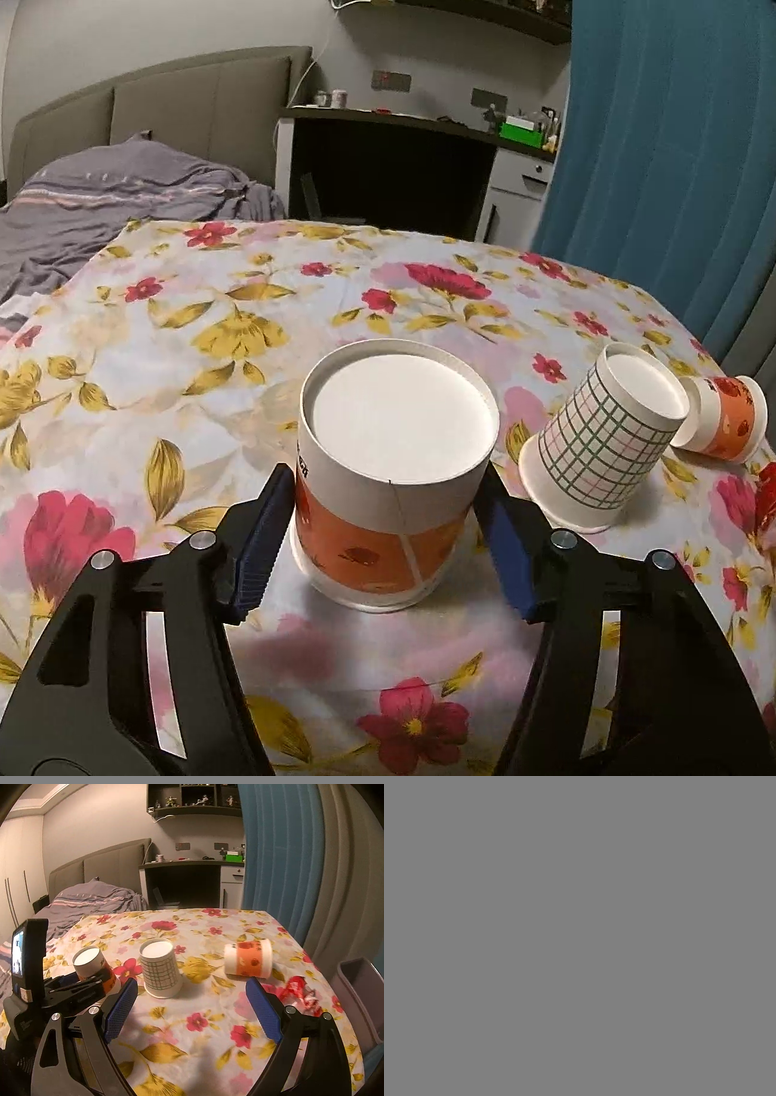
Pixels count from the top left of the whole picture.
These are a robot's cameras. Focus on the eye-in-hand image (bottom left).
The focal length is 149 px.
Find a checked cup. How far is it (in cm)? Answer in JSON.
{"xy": [160, 973], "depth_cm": 20.4}
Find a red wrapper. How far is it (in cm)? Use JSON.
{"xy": [300, 992], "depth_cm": 16.4}
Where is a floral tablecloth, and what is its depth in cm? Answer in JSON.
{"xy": [192, 1023], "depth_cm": 18.3}
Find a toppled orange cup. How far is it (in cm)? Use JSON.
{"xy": [248, 960], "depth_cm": 22.3}
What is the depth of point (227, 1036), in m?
0.163
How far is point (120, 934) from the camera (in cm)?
40.2
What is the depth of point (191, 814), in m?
1.266
